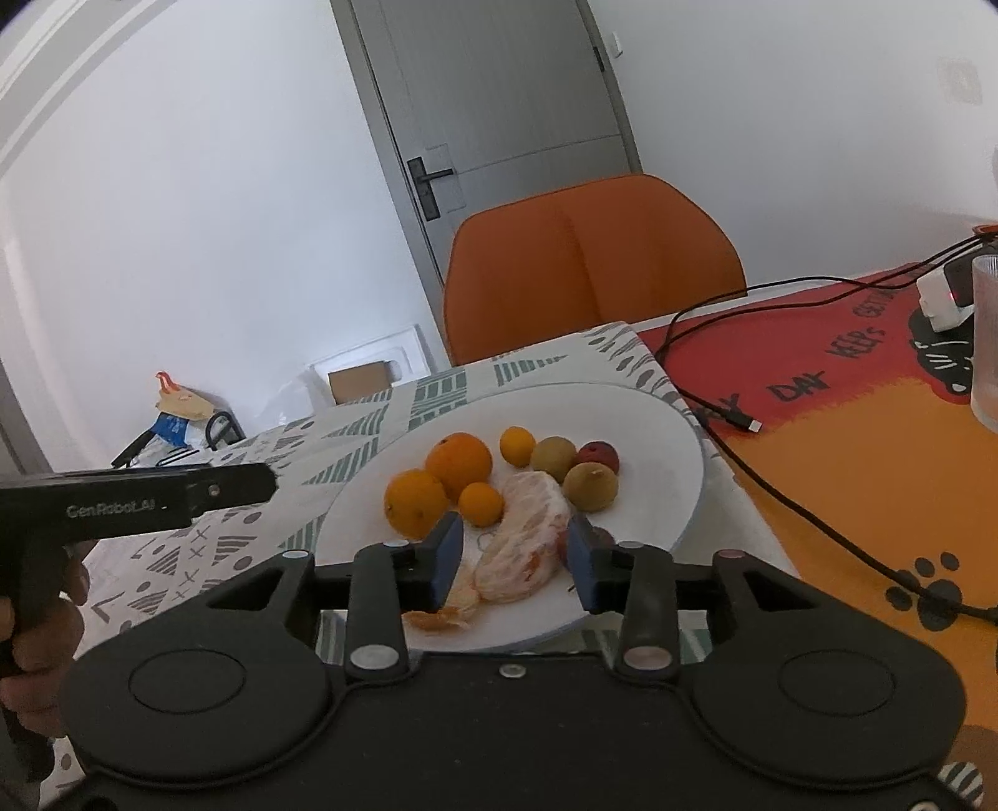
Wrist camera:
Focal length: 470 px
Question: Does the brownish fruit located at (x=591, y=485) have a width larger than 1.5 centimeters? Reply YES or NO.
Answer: YES

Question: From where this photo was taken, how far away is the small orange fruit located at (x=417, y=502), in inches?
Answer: The depth is 9.7 inches.

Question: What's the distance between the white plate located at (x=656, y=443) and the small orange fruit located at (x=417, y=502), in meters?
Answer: roughly 0.132 meters

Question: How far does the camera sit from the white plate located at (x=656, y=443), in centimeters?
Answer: That's 23.7 centimeters.

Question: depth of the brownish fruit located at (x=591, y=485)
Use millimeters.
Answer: Maybe 230 millimeters.

